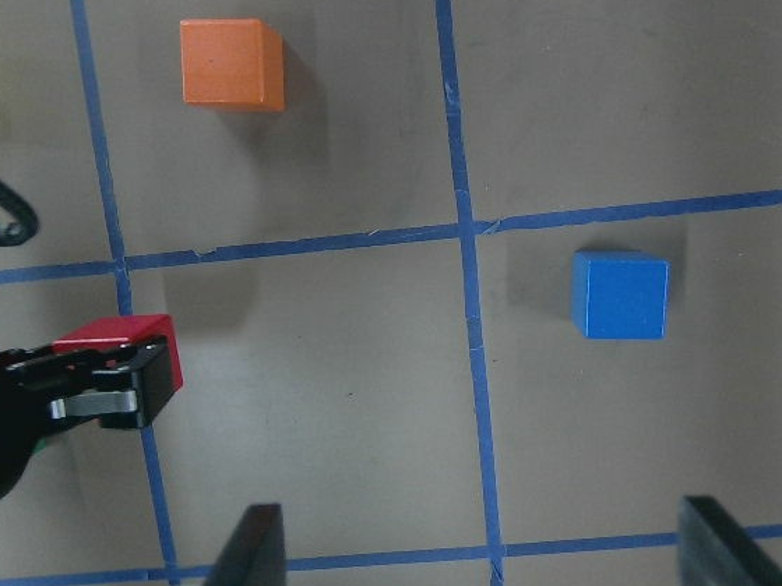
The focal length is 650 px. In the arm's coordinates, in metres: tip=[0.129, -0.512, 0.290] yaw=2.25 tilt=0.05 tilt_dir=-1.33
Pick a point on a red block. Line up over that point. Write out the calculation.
Red block: at (108, 332)
Going straight down, the gripper lands at: (467, 325)
Offset right in the picture ~ -0.195 m
Offset up in the picture ~ 0.016 m
Picture right, in the arm's axes = (cos(yaw), sin(yaw)) = (cos(2.25), sin(2.25)) = (-0.628, 0.778)
Picture up, in the arm's axes = (-sin(yaw), cos(yaw)) = (-0.778, -0.628)
Move = offset right * picture right + offset up * picture up = -0.195 * (-0.628, 0.778) + 0.016 * (-0.778, -0.628) = (0.110, -0.162) m
New position = tip + move = (0.129, -0.512) + (0.110, -0.162) = (0.239, -0.674) m
Length of the move = sqrt(0.110**2 + (-0.162)**2) = 0.196 m
Lined up already (within 0.02 m)? 0.196 >= 0.02, so no
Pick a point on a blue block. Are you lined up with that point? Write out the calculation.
Blue block: at (619, 288)
Going straight down, the gripper lands at: (467, 325)
Offset right in the picture ~ 0.092 m
Offset up in the picture ~ 0.030 m
Picture right, in the arm's axes = (cos(yaw), sin(yaw)) = (cos(2.25), sin(2.25)) = (-0.628, 0.778)
Picture up, in the arm's axes = (-sin(yaw), cos(yaw)) = (-0.778, -0.628)
Move = offset right * picture right + offset up * picture up = 0.092 * (-0.628, 0.778) + 0.030 * (-0.778, -0.628) = (-0.081, 0.053) m
New position = tip + move = (0.129, -0.512) + (-0.081, 0.053) = (0.048, -0.459) m
Length of the move = sqrt((-0.081)**2 + 0.053**2) = 0.097 m
Lined up (within 0.02 m)? 0.097 >= 0.02, so no
